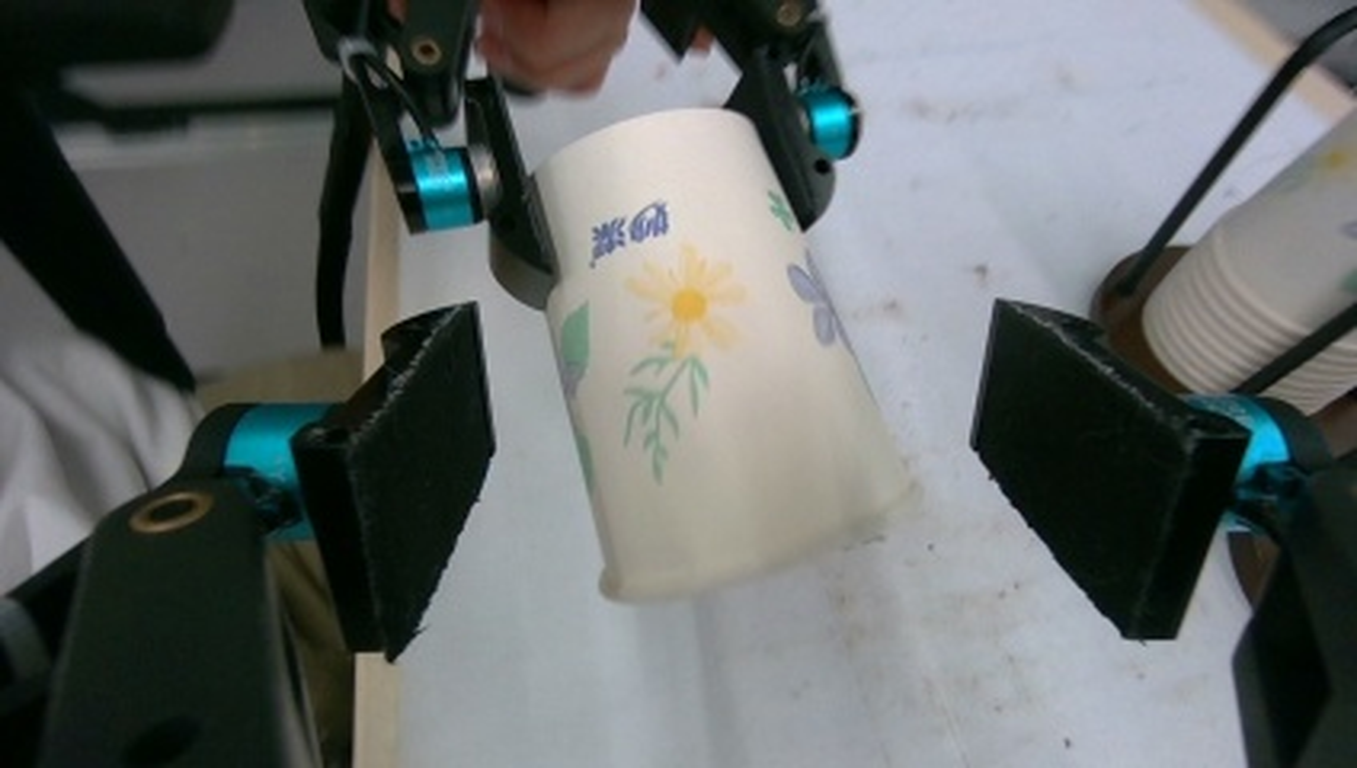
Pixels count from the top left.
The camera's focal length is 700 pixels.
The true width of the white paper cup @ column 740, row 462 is 0.050 meters.
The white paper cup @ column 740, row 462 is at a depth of 0.115 meters.
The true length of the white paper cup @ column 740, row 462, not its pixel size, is 0.084 meters.
